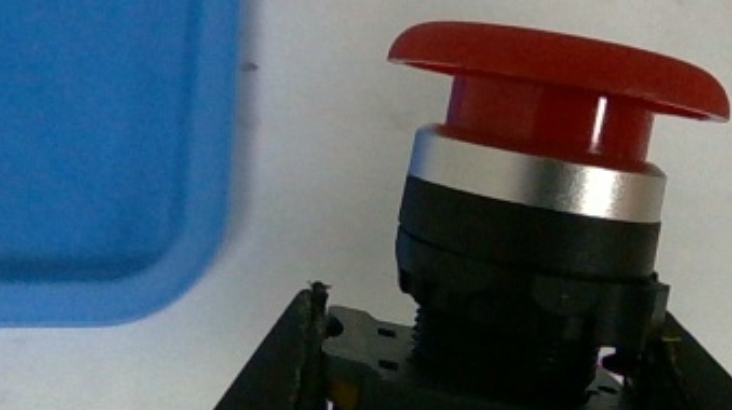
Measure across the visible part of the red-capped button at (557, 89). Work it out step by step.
Real span: about 1.2 cm
Edges: (547, 156), (567, 35)
Apparent span = sqrt((567 - 547)^2 + (156 - 35)^2) = 123 px
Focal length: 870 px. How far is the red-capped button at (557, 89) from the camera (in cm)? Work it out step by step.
Distance from the camera = focal length * real span / apparent span = 870 * 1.2 / 123 = 8.5 cm
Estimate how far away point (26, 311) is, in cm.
26.1
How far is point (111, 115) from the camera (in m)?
0.32
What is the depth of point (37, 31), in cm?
33.2
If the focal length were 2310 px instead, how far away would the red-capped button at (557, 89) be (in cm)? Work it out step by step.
Distance from the camera = focal length * real span / apparent span = 2310 * 1.2 / 123 = 22.5 cm
